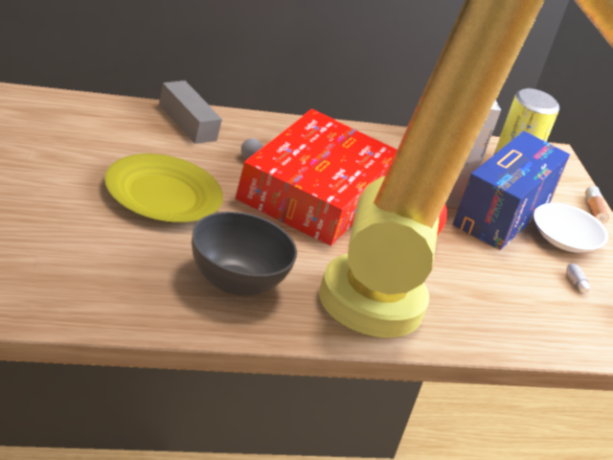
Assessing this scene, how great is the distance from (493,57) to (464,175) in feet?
1.513

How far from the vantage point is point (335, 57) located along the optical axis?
2239 millimetres

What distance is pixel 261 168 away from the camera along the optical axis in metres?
1.797

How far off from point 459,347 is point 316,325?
7.06 inches

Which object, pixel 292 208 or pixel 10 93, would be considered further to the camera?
pixel 10 93

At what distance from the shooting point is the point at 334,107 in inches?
90.37

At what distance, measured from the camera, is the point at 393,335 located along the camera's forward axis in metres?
1.661

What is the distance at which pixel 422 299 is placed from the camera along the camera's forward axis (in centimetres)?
168.7

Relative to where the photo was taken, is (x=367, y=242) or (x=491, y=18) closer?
(x=491, y=18)

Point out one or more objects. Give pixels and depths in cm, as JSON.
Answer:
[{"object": "block", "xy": [190, 112], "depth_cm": 192.0}, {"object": "box", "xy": [510, 190], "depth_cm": 185.2}]

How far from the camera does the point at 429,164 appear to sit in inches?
61.11

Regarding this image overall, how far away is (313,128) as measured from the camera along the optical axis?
6.284 ft

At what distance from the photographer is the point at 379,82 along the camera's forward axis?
2.284 metres

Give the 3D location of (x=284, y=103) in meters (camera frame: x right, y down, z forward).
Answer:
(-0.035, -0.208, 2.270)

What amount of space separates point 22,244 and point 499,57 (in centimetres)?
60.2

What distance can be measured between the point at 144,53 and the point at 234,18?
151 mm

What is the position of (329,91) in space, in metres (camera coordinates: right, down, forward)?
(0.039, -0.227, 2.274)

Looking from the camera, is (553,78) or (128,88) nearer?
(128,88)
